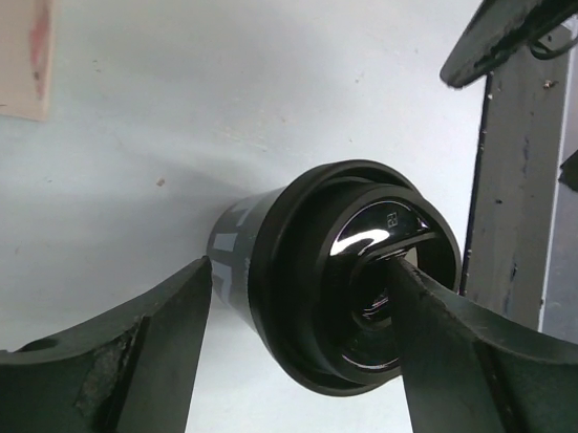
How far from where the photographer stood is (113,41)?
0.196 m

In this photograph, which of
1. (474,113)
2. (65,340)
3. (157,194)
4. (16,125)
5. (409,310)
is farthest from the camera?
(474,113)

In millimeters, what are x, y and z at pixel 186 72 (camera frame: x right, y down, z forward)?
(-53, -74, 213)

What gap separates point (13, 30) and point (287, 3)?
14.2cm

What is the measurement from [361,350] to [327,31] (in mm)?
202

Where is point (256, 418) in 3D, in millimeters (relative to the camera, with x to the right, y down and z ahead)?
(-19, 119, 239)

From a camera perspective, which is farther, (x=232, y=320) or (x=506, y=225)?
(x=506, y=225)

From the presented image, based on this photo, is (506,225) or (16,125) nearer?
(16,125)

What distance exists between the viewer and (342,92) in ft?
0.868

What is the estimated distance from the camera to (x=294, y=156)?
248mm

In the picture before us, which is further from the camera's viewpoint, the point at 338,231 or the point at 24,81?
the point at 24,81

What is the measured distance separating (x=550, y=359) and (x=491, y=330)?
2.3 cm

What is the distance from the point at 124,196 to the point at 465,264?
0.875 ft

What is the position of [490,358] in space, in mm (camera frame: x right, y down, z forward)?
(34, 24, 68)

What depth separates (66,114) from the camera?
0.613 feet

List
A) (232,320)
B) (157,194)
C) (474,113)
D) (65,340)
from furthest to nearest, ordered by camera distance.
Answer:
(474,113) → (232,320) → (157,194) → (65,340)

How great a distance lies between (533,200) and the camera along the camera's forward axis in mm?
377

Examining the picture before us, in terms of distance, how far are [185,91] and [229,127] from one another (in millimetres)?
29

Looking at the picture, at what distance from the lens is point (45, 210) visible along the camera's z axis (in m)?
0.183

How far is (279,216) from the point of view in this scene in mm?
132

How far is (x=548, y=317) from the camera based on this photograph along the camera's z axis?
1.305ft

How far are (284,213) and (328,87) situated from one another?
0.153 metres

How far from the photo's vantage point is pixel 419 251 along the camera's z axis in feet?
0.496
